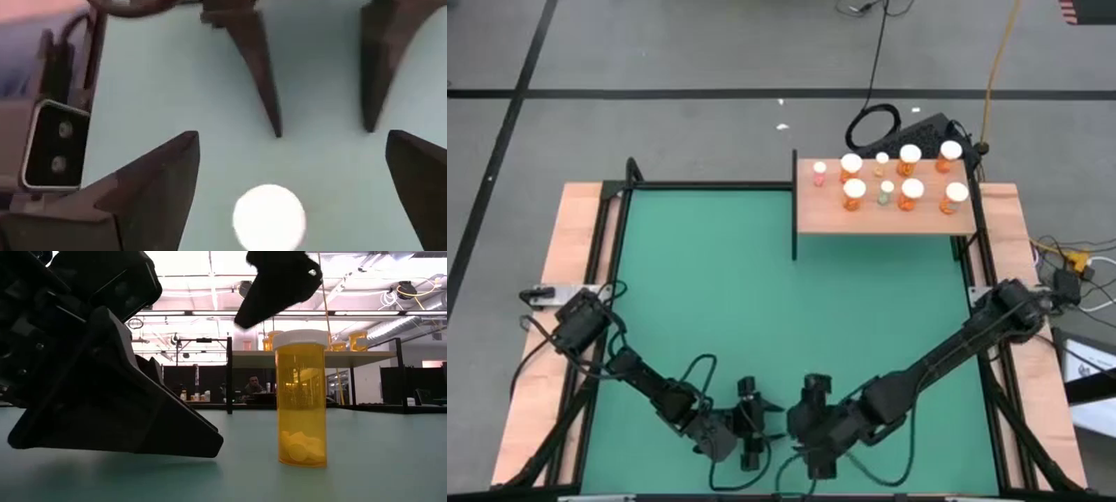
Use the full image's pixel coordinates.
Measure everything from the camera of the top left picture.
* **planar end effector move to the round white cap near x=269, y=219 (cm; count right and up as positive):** [-0.7, -3.6]
